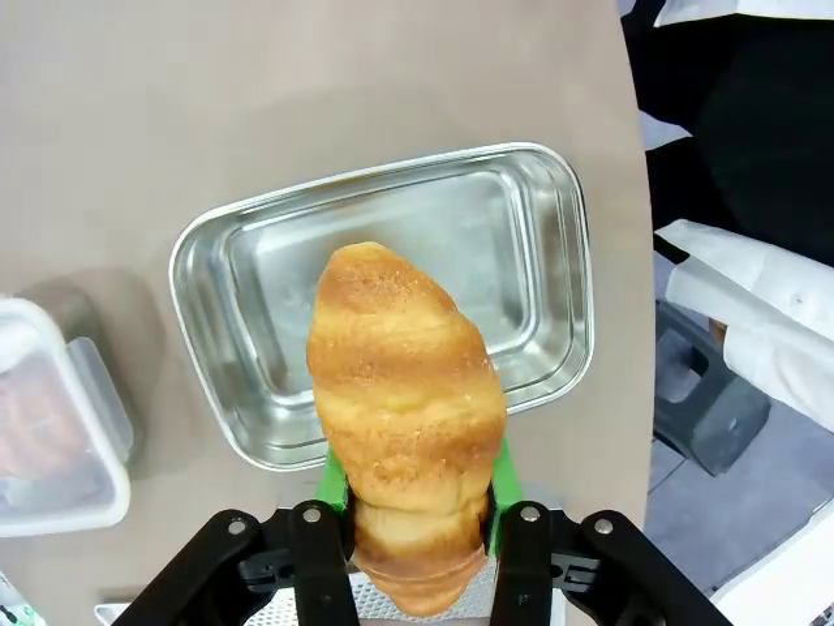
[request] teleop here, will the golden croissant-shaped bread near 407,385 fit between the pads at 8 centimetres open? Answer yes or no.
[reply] Yes.
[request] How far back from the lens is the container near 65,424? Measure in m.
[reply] 0.222
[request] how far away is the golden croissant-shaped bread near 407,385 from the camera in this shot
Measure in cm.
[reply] 11.0
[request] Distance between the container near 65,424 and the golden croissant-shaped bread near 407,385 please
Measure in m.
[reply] 0.241
